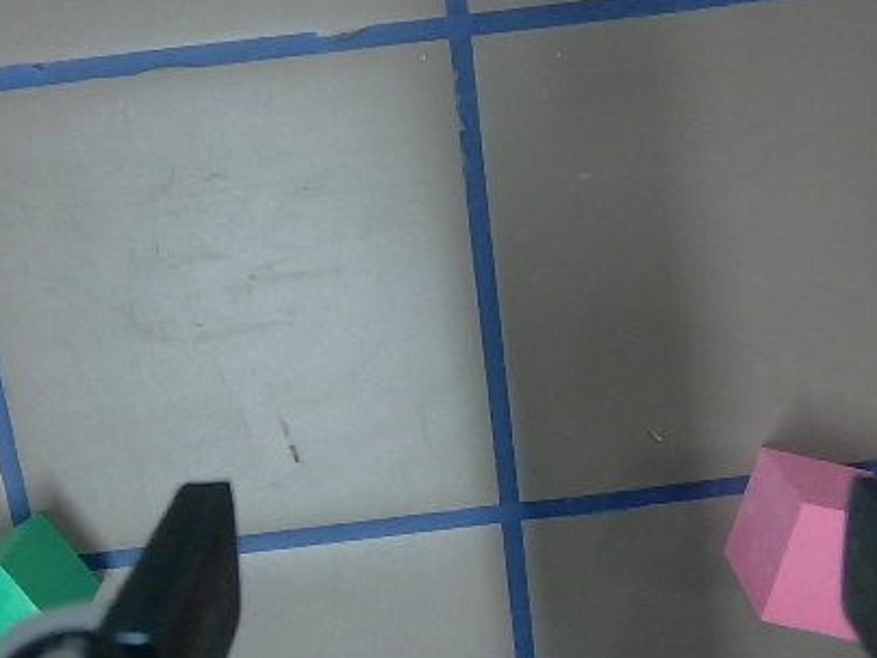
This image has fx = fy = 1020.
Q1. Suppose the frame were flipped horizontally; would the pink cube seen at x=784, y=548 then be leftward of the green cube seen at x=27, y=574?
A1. yes

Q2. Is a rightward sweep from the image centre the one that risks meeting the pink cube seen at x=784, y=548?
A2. yes

